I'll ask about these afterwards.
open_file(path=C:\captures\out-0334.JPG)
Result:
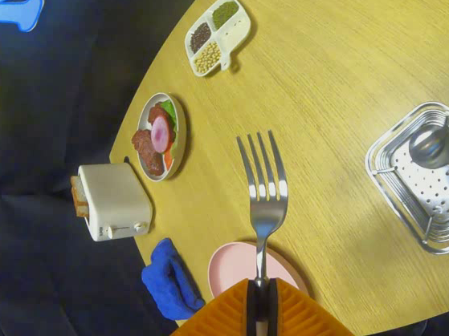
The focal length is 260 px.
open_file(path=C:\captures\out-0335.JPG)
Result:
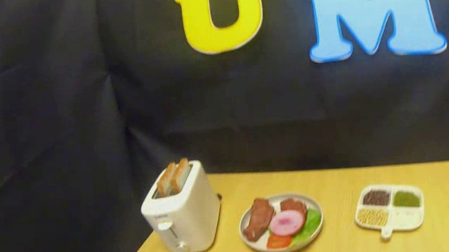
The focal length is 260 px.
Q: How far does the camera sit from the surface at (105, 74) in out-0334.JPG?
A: 24.5 inches.
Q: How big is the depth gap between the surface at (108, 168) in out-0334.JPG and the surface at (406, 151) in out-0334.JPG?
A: 17.2 inches.
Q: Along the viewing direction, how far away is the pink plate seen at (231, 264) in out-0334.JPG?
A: 15.9 inches.
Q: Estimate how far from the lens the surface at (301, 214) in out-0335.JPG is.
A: 20.8 inches.
